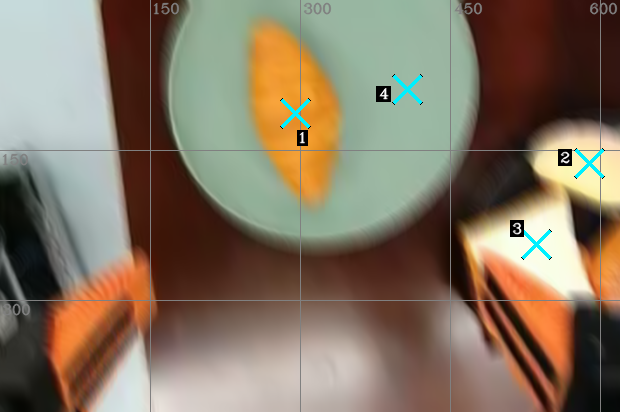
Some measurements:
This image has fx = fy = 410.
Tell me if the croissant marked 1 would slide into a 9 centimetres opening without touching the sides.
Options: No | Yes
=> Yes
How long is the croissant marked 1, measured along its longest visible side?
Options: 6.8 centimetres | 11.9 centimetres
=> 11.9 centimetres
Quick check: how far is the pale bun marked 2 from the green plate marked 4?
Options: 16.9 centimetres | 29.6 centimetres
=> 16.9 centimetres
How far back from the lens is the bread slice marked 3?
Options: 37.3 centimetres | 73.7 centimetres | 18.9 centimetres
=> 37.3 centimetres
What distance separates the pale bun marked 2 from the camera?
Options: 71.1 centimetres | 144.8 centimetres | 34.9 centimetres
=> 34.9 centimetres
